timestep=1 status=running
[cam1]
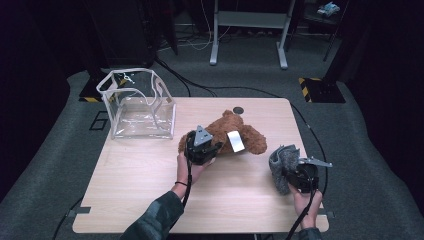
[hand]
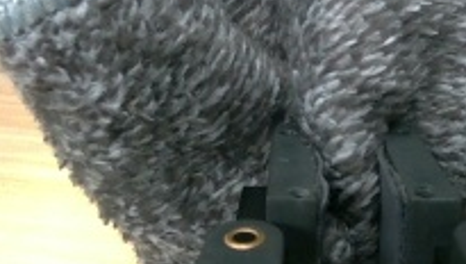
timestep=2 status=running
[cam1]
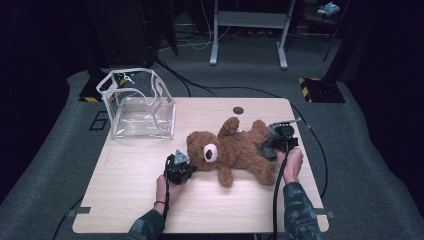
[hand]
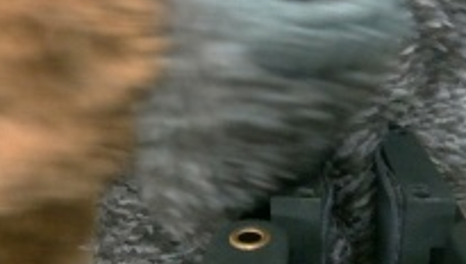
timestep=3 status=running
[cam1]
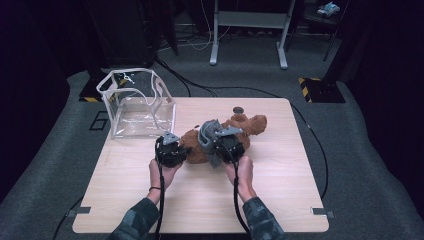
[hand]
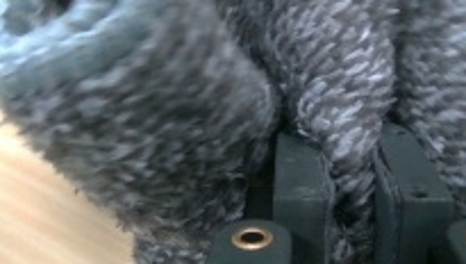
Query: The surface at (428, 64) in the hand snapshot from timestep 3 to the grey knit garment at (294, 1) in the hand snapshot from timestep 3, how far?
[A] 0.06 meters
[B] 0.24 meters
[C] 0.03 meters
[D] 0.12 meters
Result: C
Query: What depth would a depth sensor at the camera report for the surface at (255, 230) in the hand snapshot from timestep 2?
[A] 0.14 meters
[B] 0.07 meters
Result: B
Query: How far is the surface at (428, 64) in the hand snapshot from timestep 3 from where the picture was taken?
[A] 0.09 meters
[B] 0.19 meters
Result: A
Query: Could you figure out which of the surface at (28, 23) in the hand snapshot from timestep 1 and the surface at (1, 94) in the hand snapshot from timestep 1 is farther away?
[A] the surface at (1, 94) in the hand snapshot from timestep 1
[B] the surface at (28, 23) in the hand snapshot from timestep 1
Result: A
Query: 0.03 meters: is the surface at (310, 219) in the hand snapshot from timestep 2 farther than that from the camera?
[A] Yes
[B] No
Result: A
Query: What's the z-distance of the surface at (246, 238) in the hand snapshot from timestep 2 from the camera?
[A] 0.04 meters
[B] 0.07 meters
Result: B
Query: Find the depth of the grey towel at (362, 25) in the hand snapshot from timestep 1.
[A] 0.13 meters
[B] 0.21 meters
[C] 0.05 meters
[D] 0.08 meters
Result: D
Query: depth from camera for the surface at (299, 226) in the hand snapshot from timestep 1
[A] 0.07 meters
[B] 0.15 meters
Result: A
